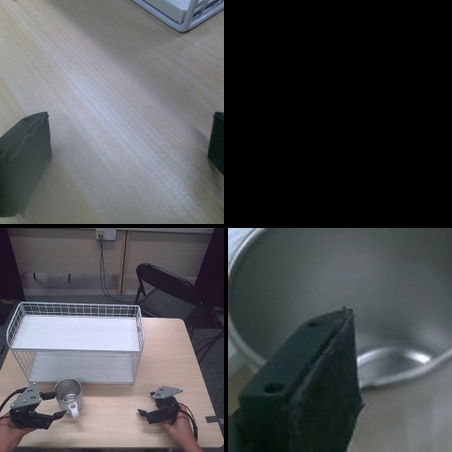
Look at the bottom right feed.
> What is the distance between the point at (x=398, y=333) and the mug at pixel (x=364, y=301), measured point to point (centimetres)? Format: JSON
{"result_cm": 2.4}
> The point at (x=440, y=229): more than 10 centimetres from the lens or not? Format: JSON
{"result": true}
> In this image, which is closer: the point at (x=398, y=333) or the point at (x=410, y=255)? Format: JSON
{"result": "point at (x=410, y=255)"}
> Work out how far the mug at pixel (x=364, y=301) is from the camera's viewpoint. Give it in centimetres. Format: JSON
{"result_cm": 20.0}
> Is it the point at (x=424, y=432) or the point at (x=398, y=319) that's farther from the camera? Format: JSON
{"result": "point at (x=398, y=319)"}
